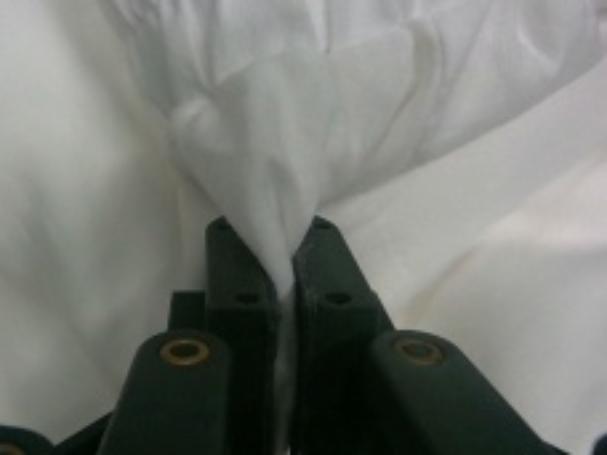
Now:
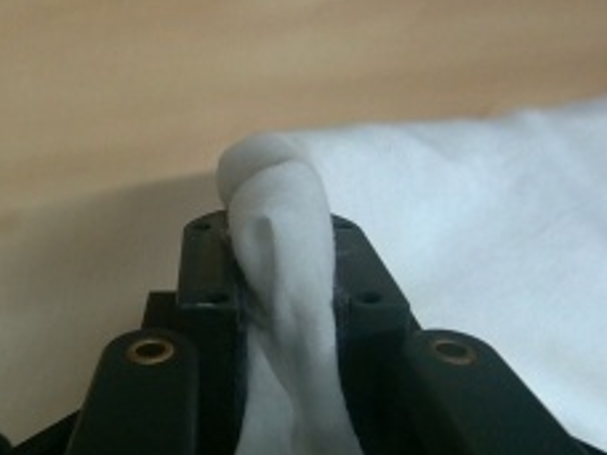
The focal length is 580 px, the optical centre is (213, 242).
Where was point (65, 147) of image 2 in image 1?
out of view
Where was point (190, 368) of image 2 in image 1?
on the gripper
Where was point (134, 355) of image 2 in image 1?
on the gripper
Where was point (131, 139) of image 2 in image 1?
out of view
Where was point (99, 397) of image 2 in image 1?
on the gripper
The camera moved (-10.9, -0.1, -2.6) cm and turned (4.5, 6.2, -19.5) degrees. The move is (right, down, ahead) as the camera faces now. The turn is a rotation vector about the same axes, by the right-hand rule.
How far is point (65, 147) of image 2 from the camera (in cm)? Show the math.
Same point in image 1: out of view, so can't triangulate
Estimated depth: about 15.6 cm
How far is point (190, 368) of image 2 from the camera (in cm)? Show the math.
Same point in image 1: it moves with the camera, so can't triangulate
Estimated depth: about 6.9 cm
